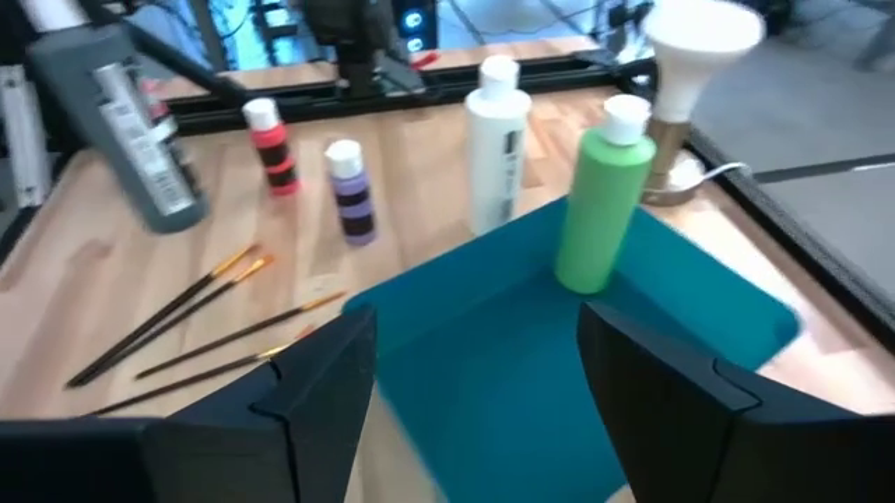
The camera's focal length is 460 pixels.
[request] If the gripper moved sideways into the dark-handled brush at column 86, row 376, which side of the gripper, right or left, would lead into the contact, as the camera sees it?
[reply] Left
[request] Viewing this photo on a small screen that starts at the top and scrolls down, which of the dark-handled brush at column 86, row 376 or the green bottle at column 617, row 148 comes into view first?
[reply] The green bottle
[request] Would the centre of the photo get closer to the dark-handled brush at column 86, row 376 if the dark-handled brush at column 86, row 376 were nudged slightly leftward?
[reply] No
